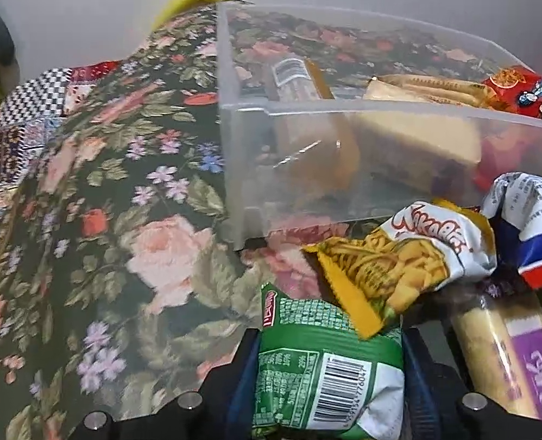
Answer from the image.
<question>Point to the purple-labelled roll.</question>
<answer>(x=524, y=358)</answer>
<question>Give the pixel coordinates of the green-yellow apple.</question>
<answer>not in view</answer>
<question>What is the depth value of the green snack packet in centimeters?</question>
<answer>8.9 cm</answer>
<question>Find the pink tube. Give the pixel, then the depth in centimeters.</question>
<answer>no pink tube in this image</answer>
